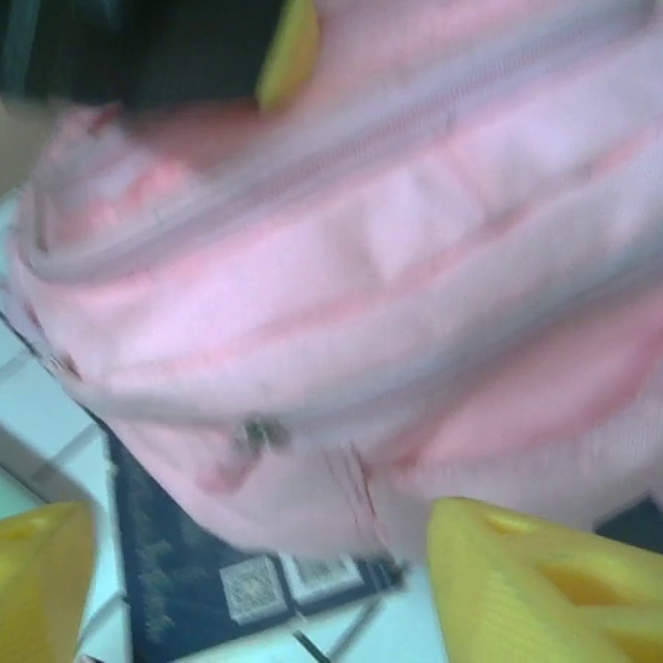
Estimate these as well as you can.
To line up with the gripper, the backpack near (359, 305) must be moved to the left in this image.
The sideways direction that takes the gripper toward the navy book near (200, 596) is left.
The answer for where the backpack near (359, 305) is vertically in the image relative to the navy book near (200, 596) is up.
